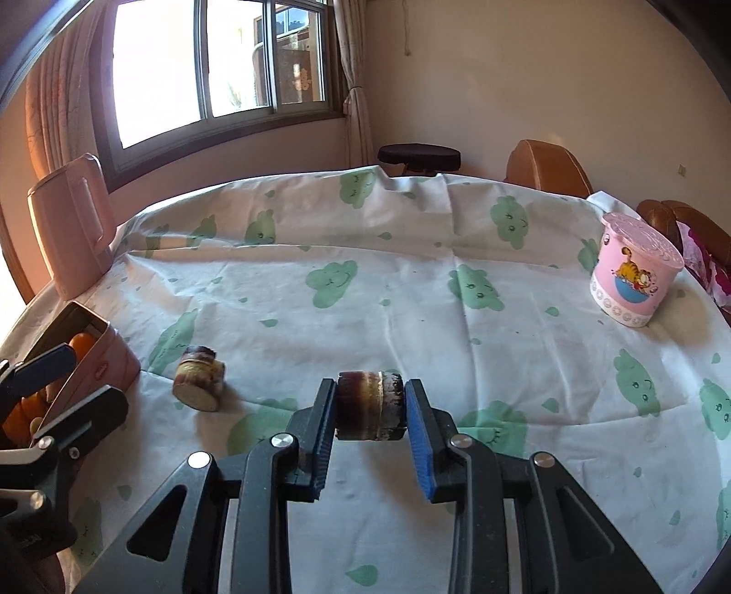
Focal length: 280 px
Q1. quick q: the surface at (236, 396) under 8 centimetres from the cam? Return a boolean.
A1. false

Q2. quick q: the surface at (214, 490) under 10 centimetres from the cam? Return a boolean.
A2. true

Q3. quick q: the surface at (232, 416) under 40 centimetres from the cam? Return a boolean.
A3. true

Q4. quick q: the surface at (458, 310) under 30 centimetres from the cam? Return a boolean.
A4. true

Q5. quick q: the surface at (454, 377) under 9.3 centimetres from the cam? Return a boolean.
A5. false

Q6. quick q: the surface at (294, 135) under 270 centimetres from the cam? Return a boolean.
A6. true

